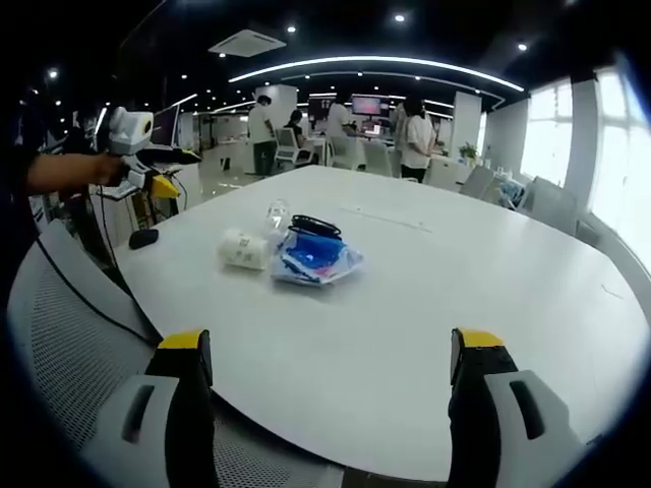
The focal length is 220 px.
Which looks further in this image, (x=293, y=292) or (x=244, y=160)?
(x=244, y=160)

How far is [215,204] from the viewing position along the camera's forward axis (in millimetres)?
654

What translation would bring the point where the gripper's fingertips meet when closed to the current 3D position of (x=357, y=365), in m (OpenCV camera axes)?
(0.022, 0.094, 0.096)

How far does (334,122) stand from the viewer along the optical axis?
2.757 metres

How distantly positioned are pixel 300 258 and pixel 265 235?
15.7 cm

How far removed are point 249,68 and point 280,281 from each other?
574.4 cm

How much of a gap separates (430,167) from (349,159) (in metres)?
1.187

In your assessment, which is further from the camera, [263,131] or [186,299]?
[263,131]

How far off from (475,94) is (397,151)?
13.158 feet

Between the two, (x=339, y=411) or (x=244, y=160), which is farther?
(x=244, y=160)

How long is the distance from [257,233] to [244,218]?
110 mm

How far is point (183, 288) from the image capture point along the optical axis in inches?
12.22

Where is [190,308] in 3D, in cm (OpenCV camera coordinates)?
(-21.9, 10.9, 27.5)

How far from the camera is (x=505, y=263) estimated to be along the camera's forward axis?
41.5cm

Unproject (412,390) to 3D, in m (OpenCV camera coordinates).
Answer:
(0.094, 0.173, 0.187)

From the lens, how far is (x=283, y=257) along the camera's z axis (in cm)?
39.2

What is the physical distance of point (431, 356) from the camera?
0.228m

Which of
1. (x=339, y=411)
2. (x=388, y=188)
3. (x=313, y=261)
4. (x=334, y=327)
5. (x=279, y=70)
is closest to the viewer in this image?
(x=339, y=411)

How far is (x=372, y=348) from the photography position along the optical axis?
24.5cm

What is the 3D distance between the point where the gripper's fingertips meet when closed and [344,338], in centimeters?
15.1

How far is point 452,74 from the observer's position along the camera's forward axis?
3.195 m

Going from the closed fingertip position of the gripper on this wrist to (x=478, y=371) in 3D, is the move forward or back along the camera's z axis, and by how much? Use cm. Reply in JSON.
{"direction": "back", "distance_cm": 7.0}

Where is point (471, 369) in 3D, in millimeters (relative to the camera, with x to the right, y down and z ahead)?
(57, 53, 61)

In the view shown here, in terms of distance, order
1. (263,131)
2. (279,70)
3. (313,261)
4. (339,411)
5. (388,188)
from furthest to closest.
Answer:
(279,70)
(263,131)
(388,188)
(313,261)
(339,411)

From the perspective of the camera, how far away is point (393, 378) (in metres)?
0.205

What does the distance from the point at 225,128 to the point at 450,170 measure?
5.580 metres

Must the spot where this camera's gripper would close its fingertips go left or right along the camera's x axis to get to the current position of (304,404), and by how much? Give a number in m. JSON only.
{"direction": "left", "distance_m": 0.038}
